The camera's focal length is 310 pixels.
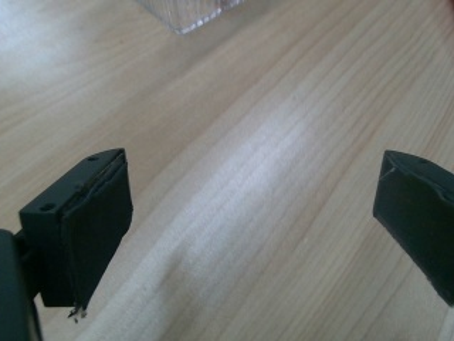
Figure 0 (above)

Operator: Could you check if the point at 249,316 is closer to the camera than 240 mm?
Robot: yes
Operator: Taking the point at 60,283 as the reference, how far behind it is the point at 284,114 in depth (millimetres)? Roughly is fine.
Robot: 108
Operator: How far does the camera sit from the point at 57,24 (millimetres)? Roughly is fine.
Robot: 215
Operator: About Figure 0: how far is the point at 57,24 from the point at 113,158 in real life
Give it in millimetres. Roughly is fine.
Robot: 177
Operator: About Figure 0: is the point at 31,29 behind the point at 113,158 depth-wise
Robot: yes
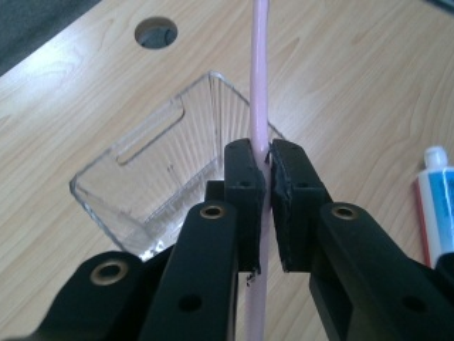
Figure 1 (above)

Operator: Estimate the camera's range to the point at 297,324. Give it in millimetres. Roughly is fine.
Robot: 246
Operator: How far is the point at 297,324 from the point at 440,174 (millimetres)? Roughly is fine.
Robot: 176
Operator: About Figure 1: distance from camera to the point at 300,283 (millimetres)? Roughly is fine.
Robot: 257
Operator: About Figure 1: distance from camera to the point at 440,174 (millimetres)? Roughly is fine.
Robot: 254
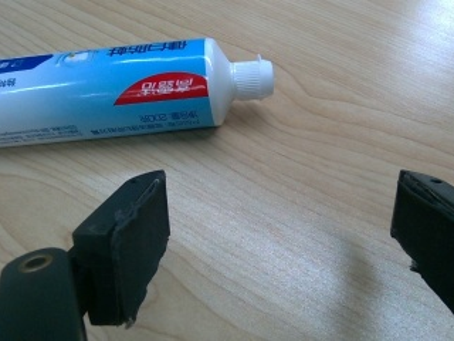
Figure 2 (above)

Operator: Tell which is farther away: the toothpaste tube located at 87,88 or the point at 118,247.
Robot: toothpaste tube located at 87,88
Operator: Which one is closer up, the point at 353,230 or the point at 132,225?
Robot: point at 132,225
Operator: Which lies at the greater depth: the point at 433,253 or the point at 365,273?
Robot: point at 365,273
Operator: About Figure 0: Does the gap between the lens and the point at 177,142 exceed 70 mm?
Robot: yes
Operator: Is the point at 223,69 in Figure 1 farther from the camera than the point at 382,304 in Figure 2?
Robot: yes
